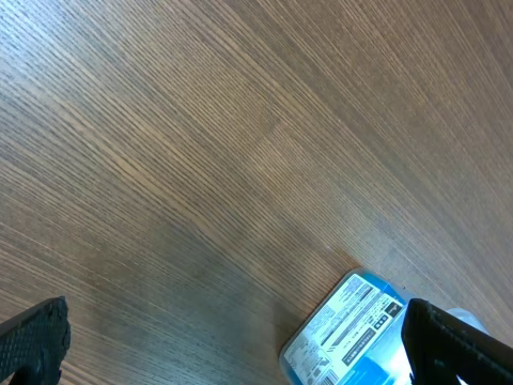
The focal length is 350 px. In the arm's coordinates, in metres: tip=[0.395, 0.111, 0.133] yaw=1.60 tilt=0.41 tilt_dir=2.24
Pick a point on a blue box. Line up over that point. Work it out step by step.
Blue box: pixel (350, 337)
Spot straight below the gripper: (163, 199)
Error right in the image ~ 0.132 m
Error up in the image ~ -0.109 m
Image right, in the arm's axes = (cos(yaw), sin(yaw)) = (cos(1.60), sin(1.60)) = (-0.029, 1.000)
Image up, in the arm's axes = (-sin(yaw), cos(yaw)) = (-1.000, -0.029)
Move = error right * image right + error up * image up = 0.132 * (-0.029, 1.000) + (-0.109) * (-1.000, -0.029) = (0.105, 0.135) m
Target = tip + move = (0.395, 0.111) + (0.105, 0.135) = (0.500, 0.246) m
Distance to move = sqrt(0.105**2 + 0.135**2) = 0.171 m
Lined up already (within 0.02 m)? 0.171 >= 0.02, so no
